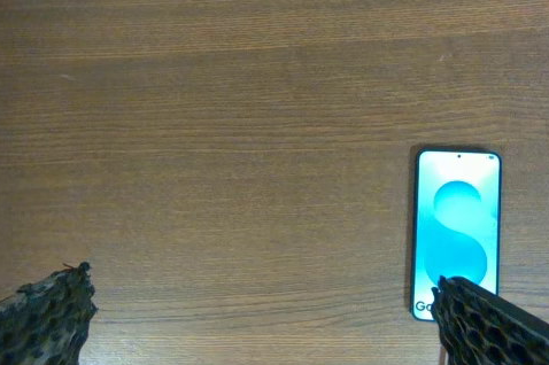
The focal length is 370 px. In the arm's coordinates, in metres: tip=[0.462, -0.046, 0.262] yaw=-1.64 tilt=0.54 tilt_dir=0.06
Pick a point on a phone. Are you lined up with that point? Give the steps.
Phone: at (457, 173)
Spot straight below the gripper: (290, 218)
Error right in the image ≈ 0.155 m
Error up in the image ≈ 0.044 m
Image right, in the arm's axes = (cos(yaw), sin(yaw)) = (cos(-1.64), sin(-1.64)) = (-0.069, -0.998)
Image up, in the arm's axes = (-sin(yaw), cos(yaw)) = (0.998, -0.069)
Move = error right × image right + error up × image up = 0.155 × (-0.069, -0.998) + 0.044 × (0.998, -0.069) = (0.033, -0.158) m
Target = tip + move = (0.462, -0.046) + (0.033, -0.158) = (0.495, -0.204) m
Length of the move = √(0.033² + (-0.158)²) = 0.161 m
Lined up (within 0.02 m)? 0.161 ≥ 0.02, so no
